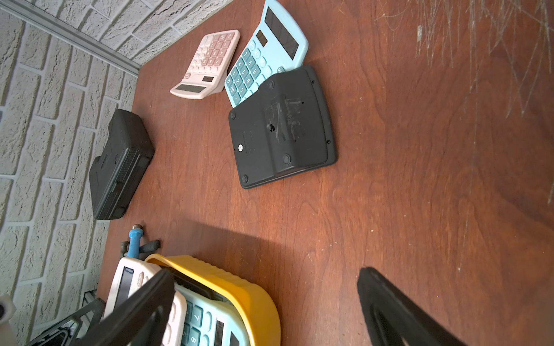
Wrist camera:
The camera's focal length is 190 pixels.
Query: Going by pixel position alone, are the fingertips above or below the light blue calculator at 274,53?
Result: In the image, the fingertips are below the light blue calculator at 274,53.
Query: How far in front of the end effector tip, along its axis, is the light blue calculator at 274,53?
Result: 9.8 in along the approach axis.
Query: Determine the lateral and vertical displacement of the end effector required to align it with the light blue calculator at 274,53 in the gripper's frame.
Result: The gripper should go 0.3 in right and 4.0 in up.
